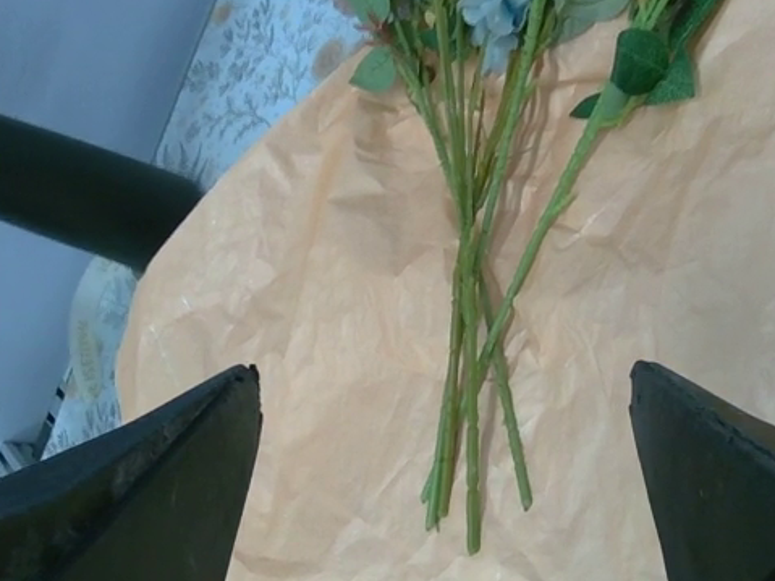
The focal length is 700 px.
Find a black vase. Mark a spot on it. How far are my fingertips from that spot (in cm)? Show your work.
Where the fingertips would meet: at (444, 377), depth ≈ 14.9 cm
Black vase: at (29, 177), depth ≈ 53.4 cm
Ahead = object depth − fingertip depth = 53.4 − 14.9 = 38.5 cm
Right of the fingertips ≈ -32.1 cm
Down from the fingertips ≈ -10.6 cm
Distance = √(ahead² + right² + down²) = √(38.5² + (-32.1)² + (-10.6)²) = 51.2 cm
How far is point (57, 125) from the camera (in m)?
0.75
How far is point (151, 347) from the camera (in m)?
0.52
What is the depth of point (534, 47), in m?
0.39
